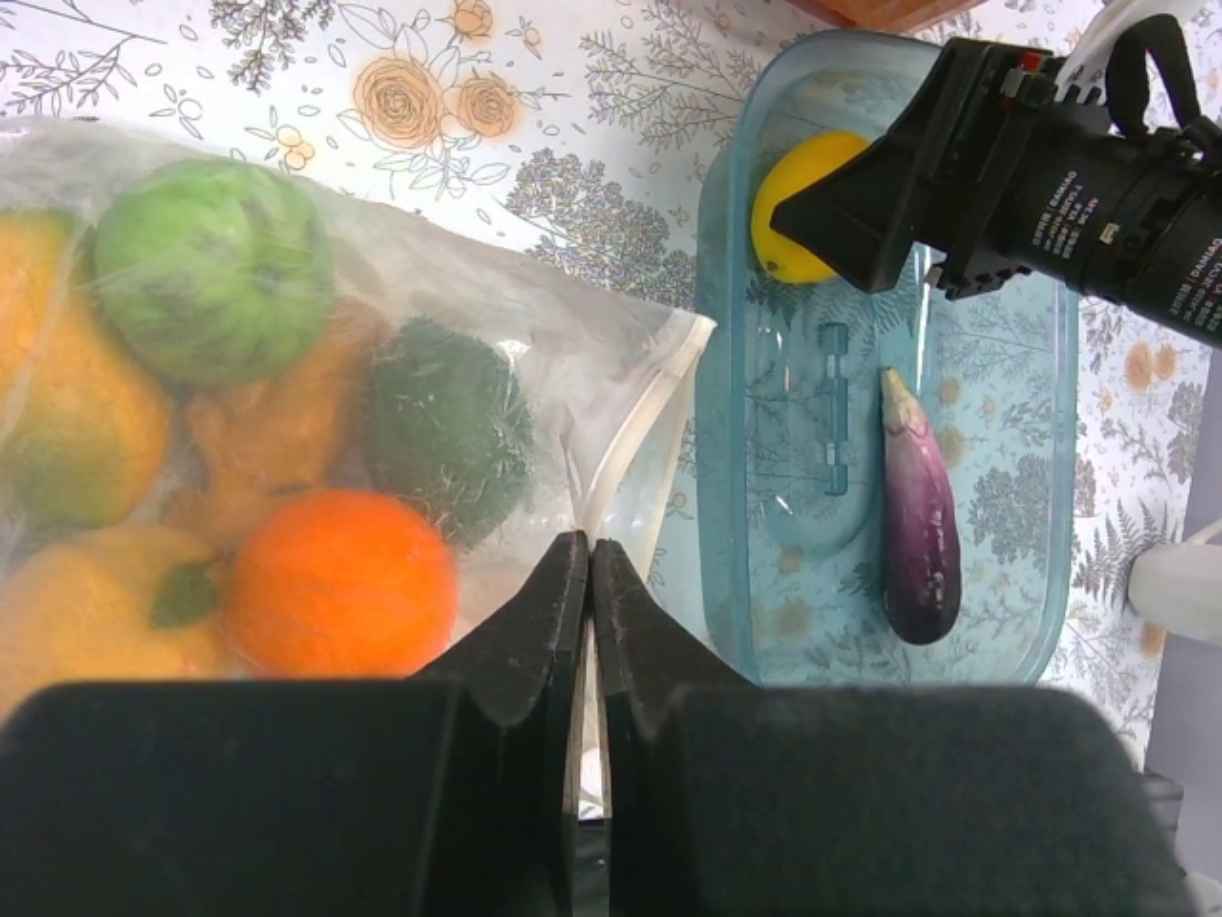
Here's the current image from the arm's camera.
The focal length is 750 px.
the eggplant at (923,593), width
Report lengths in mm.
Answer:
40mm
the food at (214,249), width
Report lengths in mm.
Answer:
82mm
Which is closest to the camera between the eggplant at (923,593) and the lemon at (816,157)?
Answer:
The lemon
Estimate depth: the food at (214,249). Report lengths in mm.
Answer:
269mm
